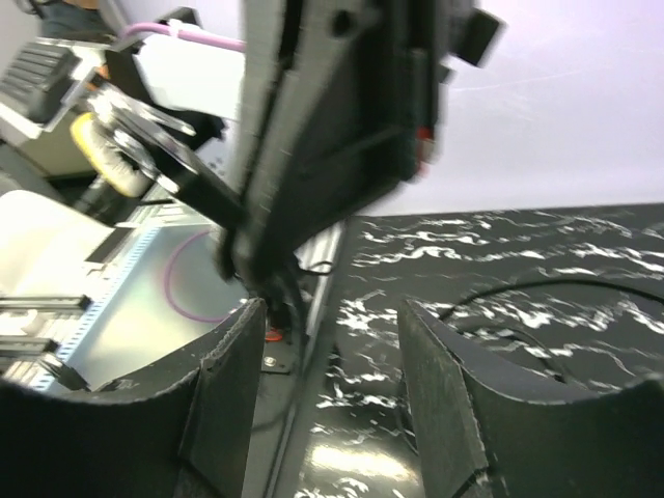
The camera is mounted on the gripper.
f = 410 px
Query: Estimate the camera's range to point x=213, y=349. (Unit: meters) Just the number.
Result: 0.094
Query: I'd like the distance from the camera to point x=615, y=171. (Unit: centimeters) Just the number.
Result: 68.3
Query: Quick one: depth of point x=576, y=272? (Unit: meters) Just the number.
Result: 0.611
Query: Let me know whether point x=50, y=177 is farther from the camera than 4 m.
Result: nope
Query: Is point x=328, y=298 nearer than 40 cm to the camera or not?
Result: nope
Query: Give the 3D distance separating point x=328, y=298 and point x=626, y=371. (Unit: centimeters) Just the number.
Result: 42.9
